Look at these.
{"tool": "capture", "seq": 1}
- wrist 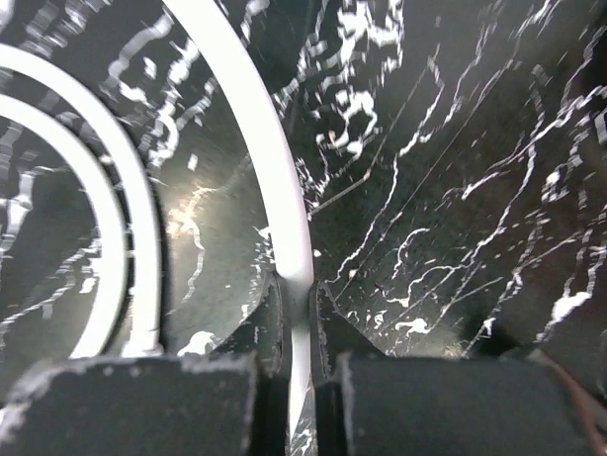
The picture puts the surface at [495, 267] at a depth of 253 mm.
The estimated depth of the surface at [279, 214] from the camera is 132 mm.
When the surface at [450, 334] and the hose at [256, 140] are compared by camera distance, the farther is the surface at [450, 334].
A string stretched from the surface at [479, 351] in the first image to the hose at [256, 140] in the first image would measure 214 mm.
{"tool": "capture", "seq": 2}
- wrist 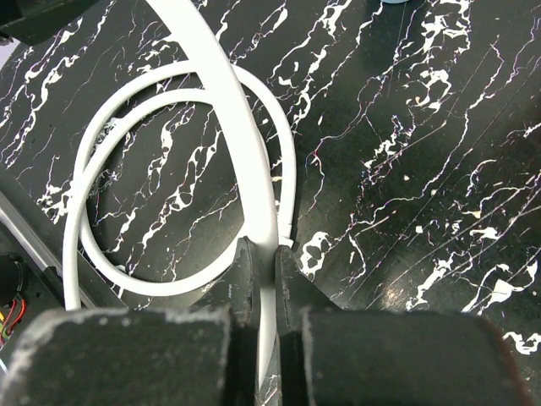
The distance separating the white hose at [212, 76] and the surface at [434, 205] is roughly 243 mm.
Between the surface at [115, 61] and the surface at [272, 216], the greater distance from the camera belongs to the surface at [115, 61].
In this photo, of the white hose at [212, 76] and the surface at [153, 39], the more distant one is the surface at [153, 39].
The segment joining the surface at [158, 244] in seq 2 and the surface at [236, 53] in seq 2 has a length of 235 mm.
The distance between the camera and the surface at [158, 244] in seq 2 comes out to 370 mm.
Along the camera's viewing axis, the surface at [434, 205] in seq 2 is 296 mm out.
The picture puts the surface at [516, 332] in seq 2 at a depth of 264 mm.
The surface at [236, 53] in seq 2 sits 379 mm from the camera.
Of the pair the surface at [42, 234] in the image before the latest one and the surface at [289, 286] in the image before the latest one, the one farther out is the surface at [42, 234] in the image before the latest one.
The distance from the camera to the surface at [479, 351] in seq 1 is 254 mm.
